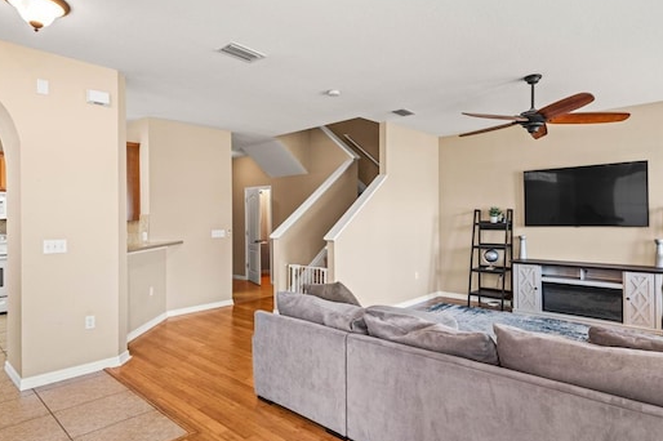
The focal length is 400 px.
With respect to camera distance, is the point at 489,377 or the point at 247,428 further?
the point at 247,428

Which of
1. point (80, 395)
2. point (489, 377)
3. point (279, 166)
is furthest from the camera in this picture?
point (279, 166)

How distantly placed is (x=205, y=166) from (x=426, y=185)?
11.6 ft

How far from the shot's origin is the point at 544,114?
139 inches

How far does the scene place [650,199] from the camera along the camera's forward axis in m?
4.77

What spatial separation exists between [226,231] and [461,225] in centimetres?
383

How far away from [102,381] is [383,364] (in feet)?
8.66

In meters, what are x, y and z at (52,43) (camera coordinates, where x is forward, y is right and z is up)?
(3.26, -2.18, 1.39)

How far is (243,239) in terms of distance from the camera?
902 centimetres

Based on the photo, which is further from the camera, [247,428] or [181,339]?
[181,339]

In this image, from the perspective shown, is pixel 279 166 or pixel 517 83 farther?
pixel 279 166

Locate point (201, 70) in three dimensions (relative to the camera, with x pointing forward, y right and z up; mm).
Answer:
(3773, -1191, 1392)

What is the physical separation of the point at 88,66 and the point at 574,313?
6136mm

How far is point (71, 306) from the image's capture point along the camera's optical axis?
3.59m

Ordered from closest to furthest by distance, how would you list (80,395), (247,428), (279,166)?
(247,428), (80,395), (279,166)

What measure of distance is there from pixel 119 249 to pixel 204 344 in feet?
4.37

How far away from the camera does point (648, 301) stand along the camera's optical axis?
4530 millimetres

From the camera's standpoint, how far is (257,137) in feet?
22.7

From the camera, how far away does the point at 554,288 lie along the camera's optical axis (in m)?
5.30

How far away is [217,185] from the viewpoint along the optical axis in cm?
618

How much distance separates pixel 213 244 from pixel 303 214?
143cm

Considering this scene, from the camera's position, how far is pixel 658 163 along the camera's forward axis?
4.73m

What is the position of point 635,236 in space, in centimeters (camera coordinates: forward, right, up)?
(488, 386, -20)
